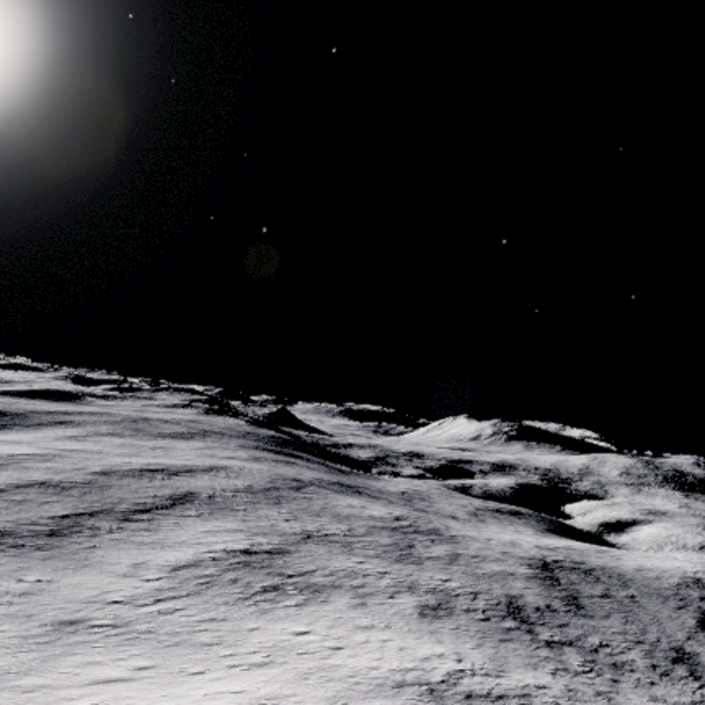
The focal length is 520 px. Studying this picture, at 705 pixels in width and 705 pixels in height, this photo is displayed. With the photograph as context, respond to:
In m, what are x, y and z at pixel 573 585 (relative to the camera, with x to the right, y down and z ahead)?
(21.54, 22.80, 52.95)

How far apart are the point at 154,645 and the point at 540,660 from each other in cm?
2326

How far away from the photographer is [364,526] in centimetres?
6401

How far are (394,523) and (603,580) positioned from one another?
2396 centimetres

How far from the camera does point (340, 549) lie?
176 ft

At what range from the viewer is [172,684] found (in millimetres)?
23698

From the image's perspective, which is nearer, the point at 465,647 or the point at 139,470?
the point at 465,647

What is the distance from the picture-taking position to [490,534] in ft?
249

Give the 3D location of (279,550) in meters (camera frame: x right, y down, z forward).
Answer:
(-7.08, 19.13, 51.35)

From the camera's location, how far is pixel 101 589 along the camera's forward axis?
1527 inches

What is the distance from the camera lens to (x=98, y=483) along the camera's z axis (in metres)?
70.0

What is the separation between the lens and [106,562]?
44548mm

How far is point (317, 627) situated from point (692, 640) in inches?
1243

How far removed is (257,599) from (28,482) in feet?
147

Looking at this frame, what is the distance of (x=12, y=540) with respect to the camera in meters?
47.0

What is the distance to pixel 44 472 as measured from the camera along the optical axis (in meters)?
73.3

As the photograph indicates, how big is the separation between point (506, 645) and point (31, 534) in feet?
139

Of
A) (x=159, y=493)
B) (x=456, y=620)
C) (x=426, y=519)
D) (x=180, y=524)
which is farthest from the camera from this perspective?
(x=426, y=519)

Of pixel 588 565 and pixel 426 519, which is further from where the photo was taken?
pixel 426 519

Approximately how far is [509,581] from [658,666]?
14665 millimetres

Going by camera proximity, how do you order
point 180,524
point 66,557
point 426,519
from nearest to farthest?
1. point 66,557
2. point 180,524
3. point 426,519

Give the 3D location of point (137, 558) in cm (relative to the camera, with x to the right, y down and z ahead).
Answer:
(-1860, 1788, 4591)

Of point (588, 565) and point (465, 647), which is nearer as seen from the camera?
point (465, 647)
